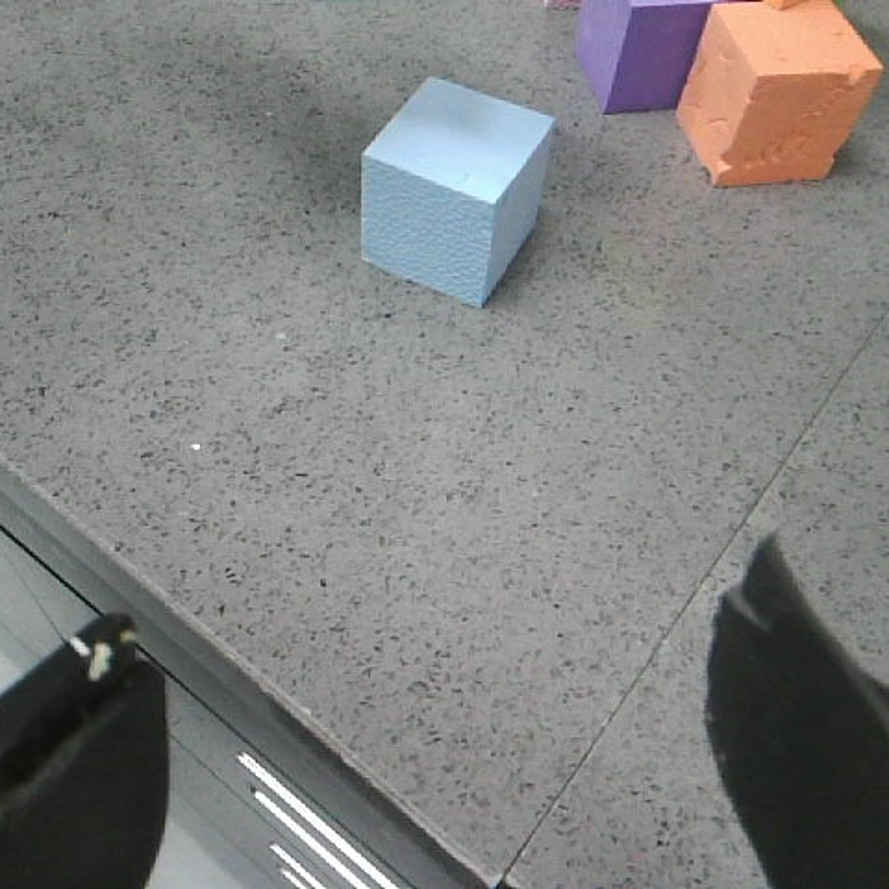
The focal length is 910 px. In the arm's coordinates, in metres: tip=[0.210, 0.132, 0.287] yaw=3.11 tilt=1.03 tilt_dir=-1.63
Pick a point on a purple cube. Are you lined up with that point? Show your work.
Purple cube: pixel (636, 45)
Where the gripper would land if lowered straight down: below the image
Offset right in the image ≈ 0.113 m
Offset up in the image ≈ 0.380 m
Image right, in the arm's axes = (cos(yaw), sin(yaw)) = (cos(3.11), sin(3.11)) = (-1.000, 0.032)
Image up, in the arm's axes = (-sin(yaw), cos(yaw)) = (-0.032, -1.000)
Move = offset right × image right + offset up × image up = 0.113 × (-1.000, 0.032) + 0.380 × (-0.032, -1.000) = (-0.125, -0.376) m
New position = tip + move = (0.210, 0.132) + (-0.125, -0.376) = (0.085, -0.244) m
Length of the move = √((-0.125)² + (-0.376)²) = 0.396 m
Lined up (within 0.02 m)? 0.396 ≥ 0.02, so no
